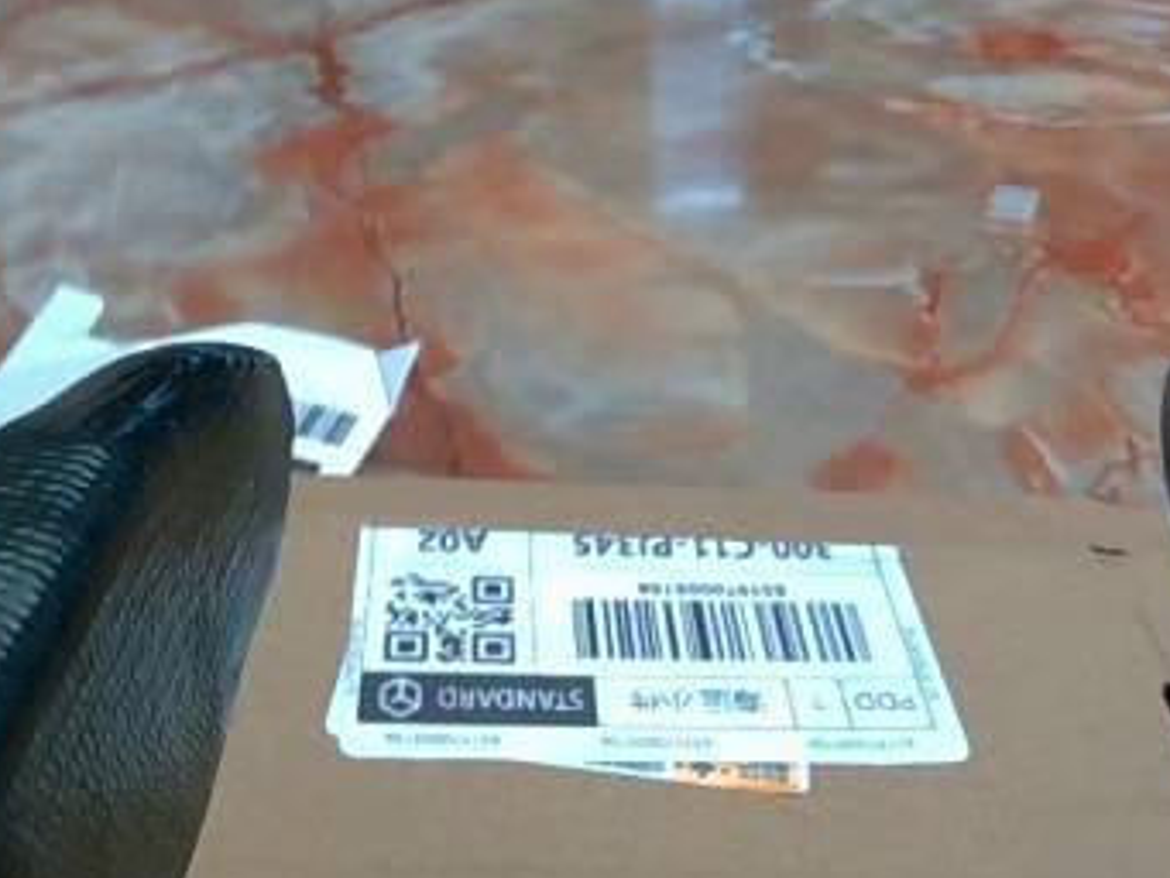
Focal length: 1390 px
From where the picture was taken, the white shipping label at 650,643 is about 22.4 centimetres away.
